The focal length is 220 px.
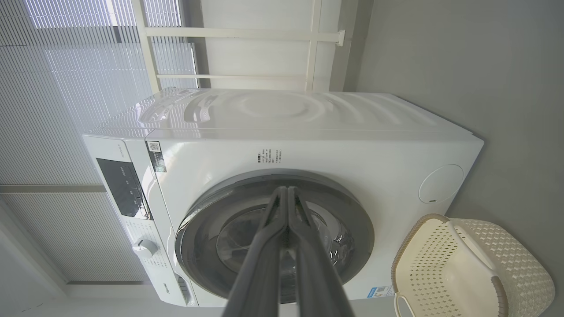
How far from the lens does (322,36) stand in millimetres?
938

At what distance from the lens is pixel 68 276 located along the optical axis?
64.15 inches

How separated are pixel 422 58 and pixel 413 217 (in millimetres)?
446

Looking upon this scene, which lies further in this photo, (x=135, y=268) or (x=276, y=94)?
(x=135, y=268)

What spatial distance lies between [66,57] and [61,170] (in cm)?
66.2

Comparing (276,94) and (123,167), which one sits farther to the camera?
(276,94)

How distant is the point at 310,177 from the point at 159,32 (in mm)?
940

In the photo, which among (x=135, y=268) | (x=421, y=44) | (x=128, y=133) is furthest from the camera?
(x=135, y=268)

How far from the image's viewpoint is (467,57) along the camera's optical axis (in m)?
0.457

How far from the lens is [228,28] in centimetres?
92.5

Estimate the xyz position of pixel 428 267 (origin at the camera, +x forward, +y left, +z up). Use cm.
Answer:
(52.1, -37.2, -27.4)

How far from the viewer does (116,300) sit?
1580 mm

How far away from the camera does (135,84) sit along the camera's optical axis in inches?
40.09

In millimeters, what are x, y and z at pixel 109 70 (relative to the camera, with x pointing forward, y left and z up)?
(981, 794, 406)

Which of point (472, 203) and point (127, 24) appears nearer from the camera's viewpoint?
point (472, 203)

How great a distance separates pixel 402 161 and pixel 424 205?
5.79 inches

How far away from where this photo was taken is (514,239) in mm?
349

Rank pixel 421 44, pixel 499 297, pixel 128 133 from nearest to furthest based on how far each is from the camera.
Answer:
1. pixel 499 297
2. pixel 128 133
3. pixel 421 44

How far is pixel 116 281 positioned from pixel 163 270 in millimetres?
1634

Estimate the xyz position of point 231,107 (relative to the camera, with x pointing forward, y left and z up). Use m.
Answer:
(0.523, 0.117, 0.121)

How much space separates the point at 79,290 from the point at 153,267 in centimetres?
179.1

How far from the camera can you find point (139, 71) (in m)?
0.992

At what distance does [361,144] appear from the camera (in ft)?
1.293
